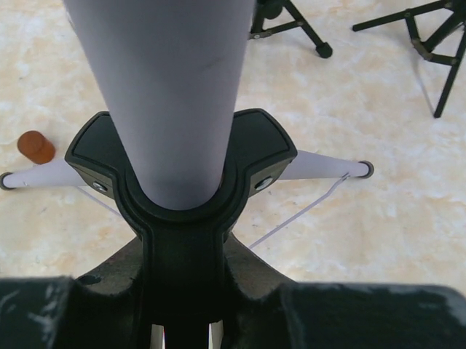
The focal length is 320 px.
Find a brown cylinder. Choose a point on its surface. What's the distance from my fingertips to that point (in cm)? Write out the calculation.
Where the fingertips would meet: at (189, 220), depth: about 14.9 cm
Brown cylinder: at (35, 147), depth: about 33.1 cm
Forward = object depth - fingertip depth = 33.1 - 14.9 = 18.2 cm
Right of the fingertips: about -16.7 cm
Down from the fingertips: about -5.2 cm
Distance = sqrt(forward^2 + right^2 + down^2) = sqrt(18.2^2 + (-16.7)^2 + (-5.2)^2) = 25.2 cm
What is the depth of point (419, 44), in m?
0.39
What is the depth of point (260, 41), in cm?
41.5
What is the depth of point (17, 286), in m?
0.03
